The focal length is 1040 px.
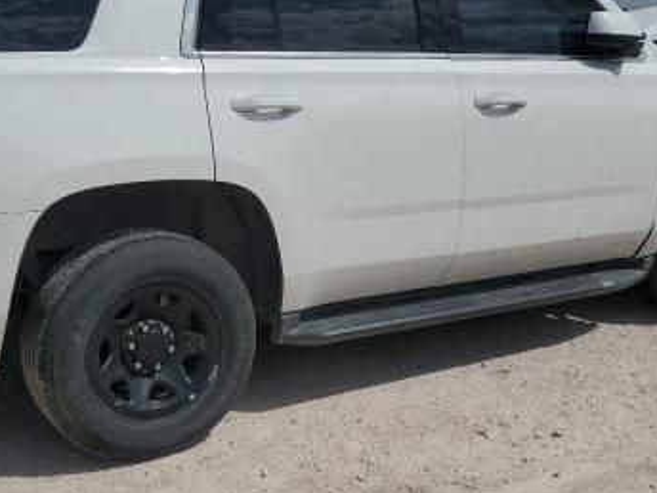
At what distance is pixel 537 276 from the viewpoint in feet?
15.9

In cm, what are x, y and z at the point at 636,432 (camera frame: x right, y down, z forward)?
(120, 73, 408)

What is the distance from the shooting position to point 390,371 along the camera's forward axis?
4.72 meters

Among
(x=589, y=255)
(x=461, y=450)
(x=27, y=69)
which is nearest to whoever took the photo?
(x=27, y=69)

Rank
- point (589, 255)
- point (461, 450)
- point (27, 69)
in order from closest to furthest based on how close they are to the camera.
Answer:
point (27, 69) < point (461, 450) < point (589, 255)

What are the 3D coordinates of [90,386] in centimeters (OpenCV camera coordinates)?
(-81, 48, 351)

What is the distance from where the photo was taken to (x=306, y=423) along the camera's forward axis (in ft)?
13.6

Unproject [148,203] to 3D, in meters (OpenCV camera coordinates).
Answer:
(-0.67, -0.16, 3.83)

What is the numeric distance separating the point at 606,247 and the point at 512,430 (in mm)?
1252

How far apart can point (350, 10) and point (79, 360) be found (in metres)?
1.71

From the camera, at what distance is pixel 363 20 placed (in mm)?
4106

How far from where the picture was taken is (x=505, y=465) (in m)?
3.78

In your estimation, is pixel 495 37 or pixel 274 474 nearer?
pixel 274 474

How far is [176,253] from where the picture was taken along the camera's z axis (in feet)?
11.9

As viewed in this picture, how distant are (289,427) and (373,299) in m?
0.64

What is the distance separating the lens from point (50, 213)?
3512 mm

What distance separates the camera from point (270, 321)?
4078 mm

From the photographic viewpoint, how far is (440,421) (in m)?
4.16

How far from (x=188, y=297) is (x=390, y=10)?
1447 millimetres

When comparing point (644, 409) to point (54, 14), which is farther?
point (644, 409)

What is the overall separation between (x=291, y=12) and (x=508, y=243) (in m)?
1.41

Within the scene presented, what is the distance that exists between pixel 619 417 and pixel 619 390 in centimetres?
30

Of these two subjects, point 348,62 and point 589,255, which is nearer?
point 348,62
